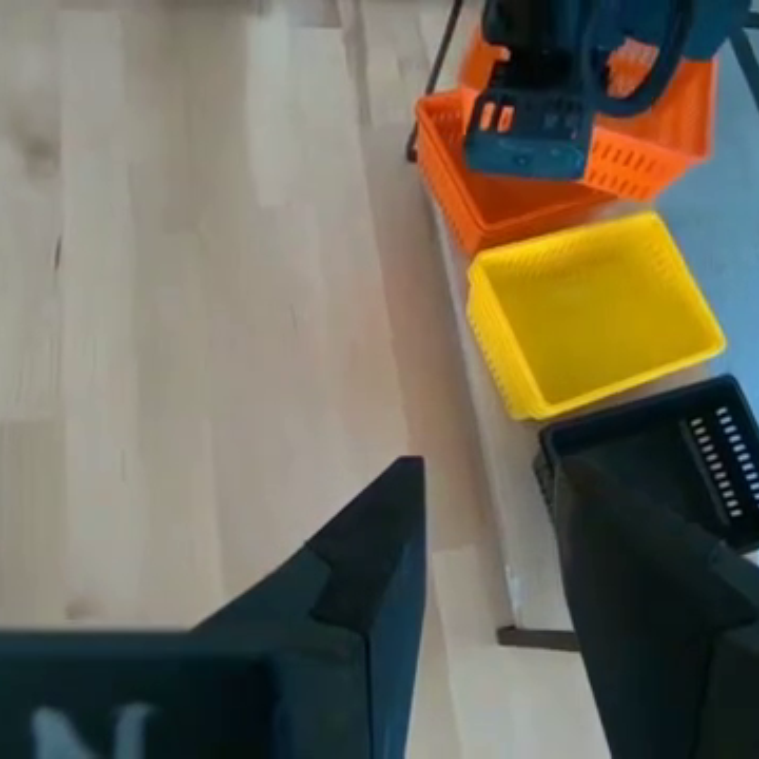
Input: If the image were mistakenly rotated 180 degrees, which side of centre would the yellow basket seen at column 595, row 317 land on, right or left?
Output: left
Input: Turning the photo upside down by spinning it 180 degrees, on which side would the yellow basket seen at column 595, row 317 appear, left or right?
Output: left
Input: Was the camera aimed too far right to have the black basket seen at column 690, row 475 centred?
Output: no
